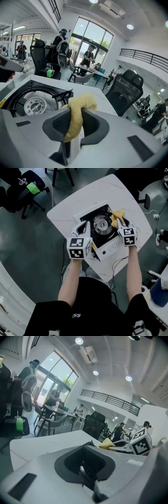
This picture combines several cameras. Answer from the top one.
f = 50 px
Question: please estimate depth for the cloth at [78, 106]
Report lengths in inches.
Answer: 3.6 in from the camera.

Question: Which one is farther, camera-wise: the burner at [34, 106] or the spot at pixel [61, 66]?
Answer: That would be the spot at pixel [61, 66].

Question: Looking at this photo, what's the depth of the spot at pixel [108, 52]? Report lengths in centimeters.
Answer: 374.3 cm from the camera.

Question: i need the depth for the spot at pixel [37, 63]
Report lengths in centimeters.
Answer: Around 62.1 cm.

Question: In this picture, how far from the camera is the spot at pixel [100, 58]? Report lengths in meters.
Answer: 4.119 m, roughly.

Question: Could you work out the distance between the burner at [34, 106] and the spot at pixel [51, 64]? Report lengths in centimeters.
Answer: About 126.6 cm, straight-line.

